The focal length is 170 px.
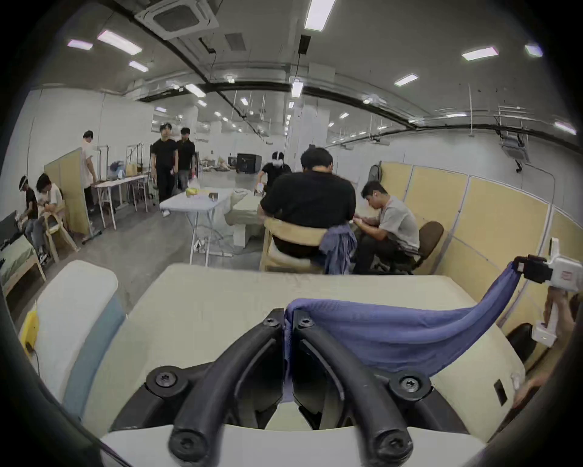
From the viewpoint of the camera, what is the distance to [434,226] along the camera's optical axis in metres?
1.291

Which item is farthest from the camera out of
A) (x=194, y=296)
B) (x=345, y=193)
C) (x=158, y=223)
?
(x=158, y=223)

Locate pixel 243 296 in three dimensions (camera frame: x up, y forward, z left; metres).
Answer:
(-0.261, 0.681, 0.205)

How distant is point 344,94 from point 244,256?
253.81 inches

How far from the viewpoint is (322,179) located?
85.6 centimetres

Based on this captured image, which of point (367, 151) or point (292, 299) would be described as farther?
point (367, 151)

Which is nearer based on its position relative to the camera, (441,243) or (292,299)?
(292,299)

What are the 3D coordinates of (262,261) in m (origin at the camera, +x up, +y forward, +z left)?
(-0.186, 1.182, 0.203)

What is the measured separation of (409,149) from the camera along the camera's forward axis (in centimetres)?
584.2

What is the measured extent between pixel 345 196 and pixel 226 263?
134.7 centimetres

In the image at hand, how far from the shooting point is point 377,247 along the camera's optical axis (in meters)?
1.352

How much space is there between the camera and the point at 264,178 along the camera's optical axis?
2.883 m

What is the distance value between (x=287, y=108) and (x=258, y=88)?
1.472 m

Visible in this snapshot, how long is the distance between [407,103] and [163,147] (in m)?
8.432

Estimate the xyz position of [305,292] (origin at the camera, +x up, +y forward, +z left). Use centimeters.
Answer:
(-26.5, 76.4, -6.4)

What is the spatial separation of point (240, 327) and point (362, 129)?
310.09 inches

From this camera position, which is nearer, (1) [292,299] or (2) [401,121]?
(1) [292,299]

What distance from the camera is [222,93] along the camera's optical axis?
4674 mm

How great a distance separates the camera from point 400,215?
4.059ft

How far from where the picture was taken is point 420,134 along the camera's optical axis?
508.7cm

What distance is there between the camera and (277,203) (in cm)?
90.8

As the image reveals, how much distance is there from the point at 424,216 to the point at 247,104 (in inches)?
274.75

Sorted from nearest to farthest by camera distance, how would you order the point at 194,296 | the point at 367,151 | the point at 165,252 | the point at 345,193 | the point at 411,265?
1. the point at 194,296
2. the point at 345,193
3. the point at 411,265
4. the point at 165,252
5. the point at 367,151
